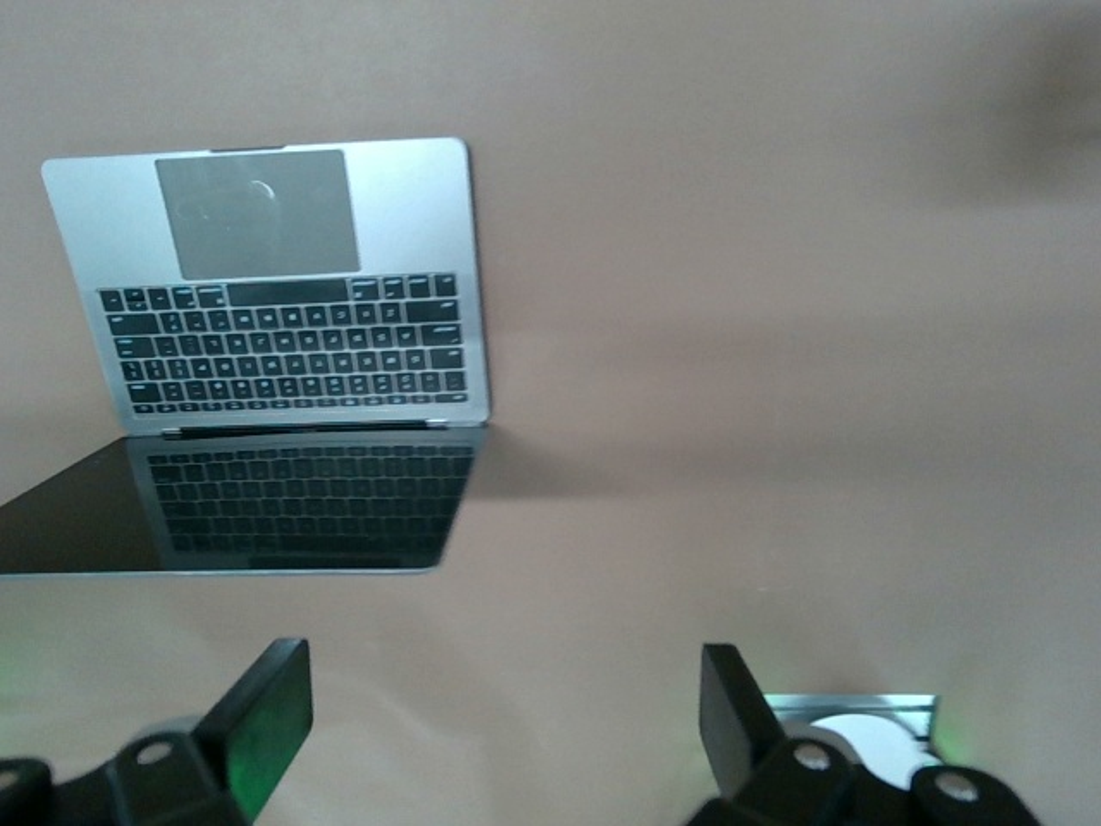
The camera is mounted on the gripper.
Determine whether the laptop at (281, 296) is narrower than 0.2 meters. No.
Need depth of the laptop at (281, 296) from the camera. [m] Approximately 0.497 meters.
